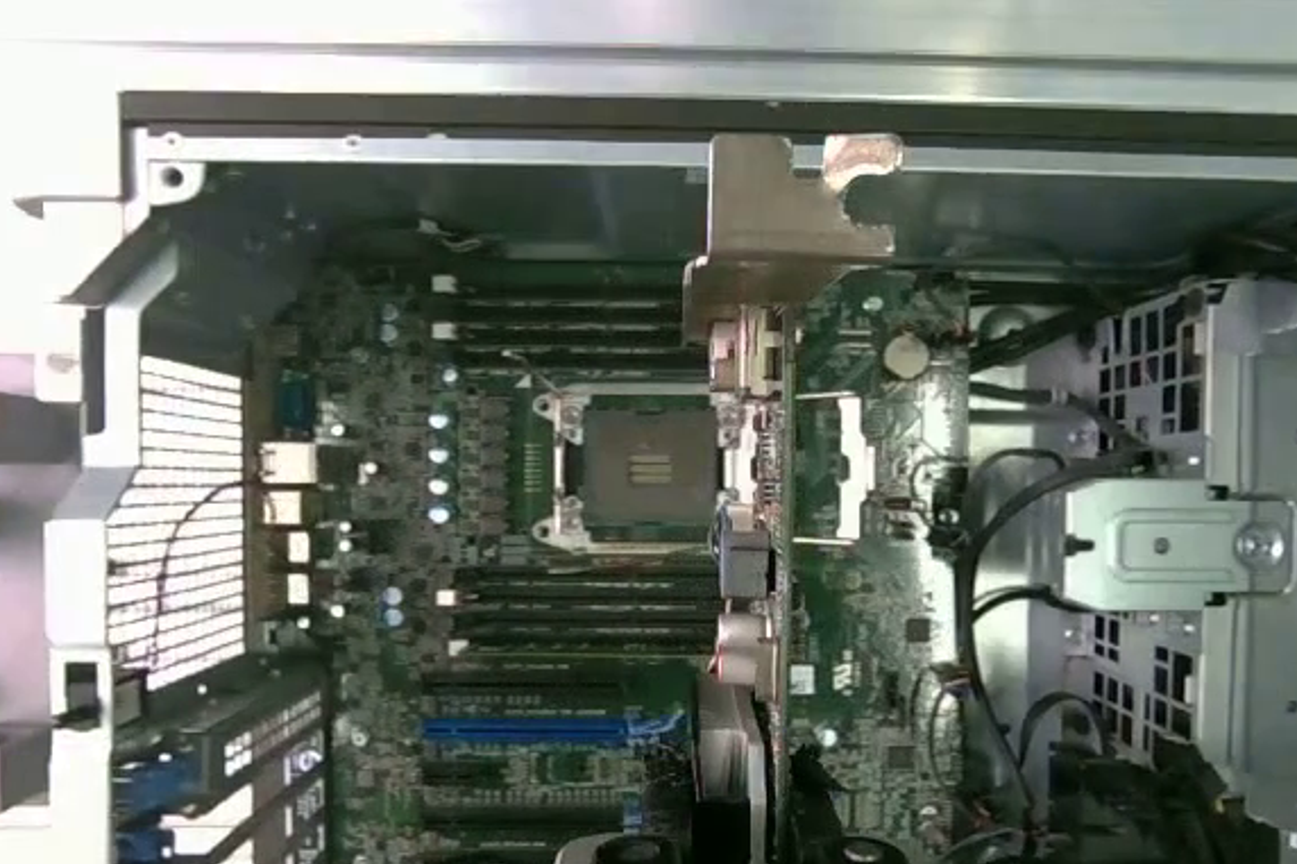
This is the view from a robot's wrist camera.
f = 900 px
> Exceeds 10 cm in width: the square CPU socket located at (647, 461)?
no
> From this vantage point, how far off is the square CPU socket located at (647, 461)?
I'd say 39.5 cm.
